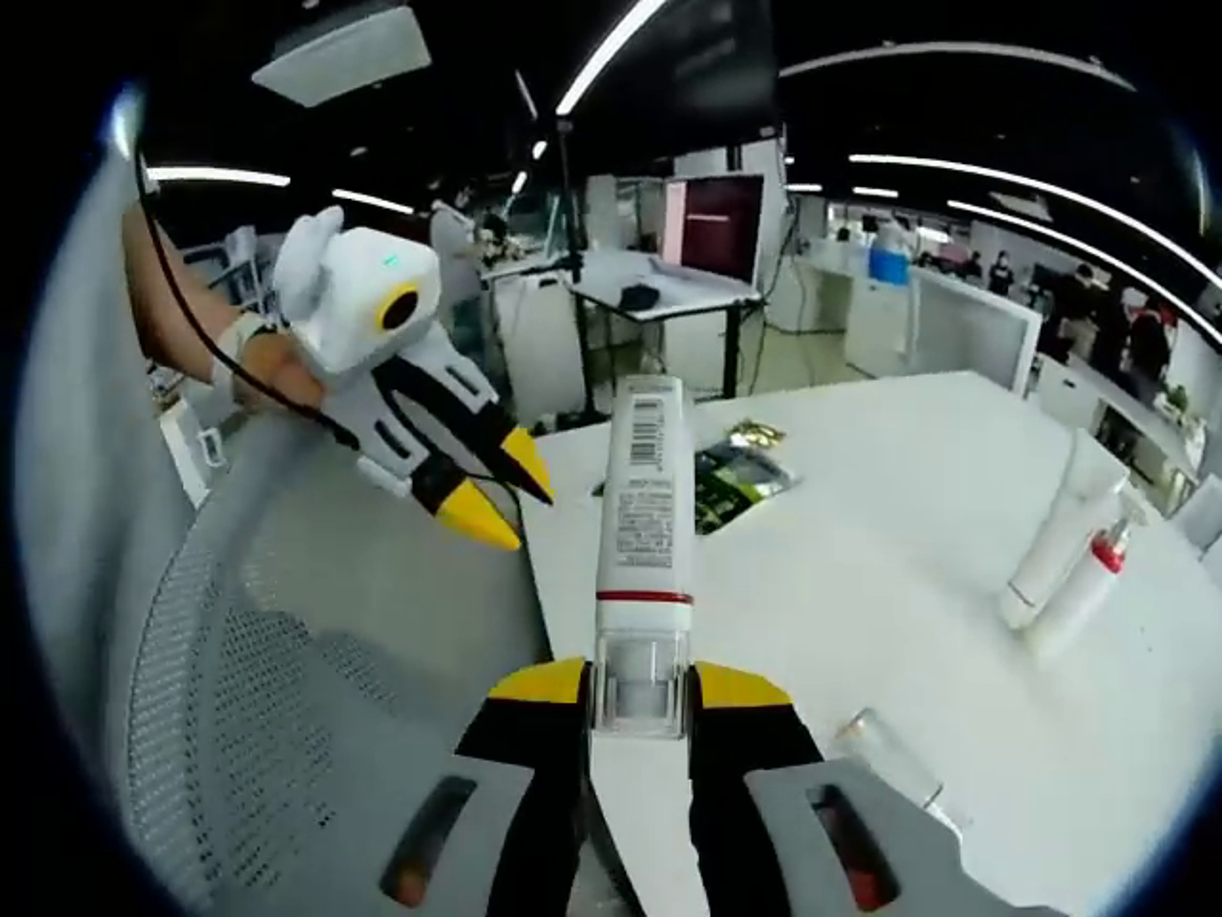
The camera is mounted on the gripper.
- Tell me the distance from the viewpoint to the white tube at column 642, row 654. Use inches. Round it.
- 4 in.
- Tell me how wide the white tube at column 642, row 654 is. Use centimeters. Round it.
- 3 cm.
